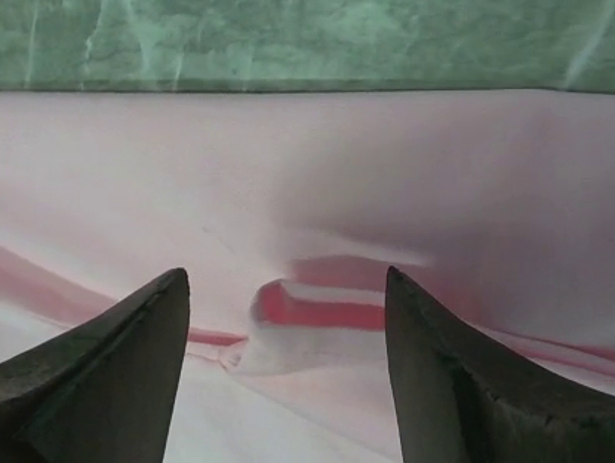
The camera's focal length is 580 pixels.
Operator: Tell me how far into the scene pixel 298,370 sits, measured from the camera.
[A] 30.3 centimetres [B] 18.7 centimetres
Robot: B
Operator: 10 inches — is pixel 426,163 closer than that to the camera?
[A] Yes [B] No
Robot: A
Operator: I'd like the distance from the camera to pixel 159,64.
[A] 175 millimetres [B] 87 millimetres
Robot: A
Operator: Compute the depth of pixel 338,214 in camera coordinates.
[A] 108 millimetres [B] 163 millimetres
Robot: B
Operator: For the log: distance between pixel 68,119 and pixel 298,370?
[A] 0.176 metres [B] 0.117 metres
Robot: B
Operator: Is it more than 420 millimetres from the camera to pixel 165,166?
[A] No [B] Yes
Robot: A
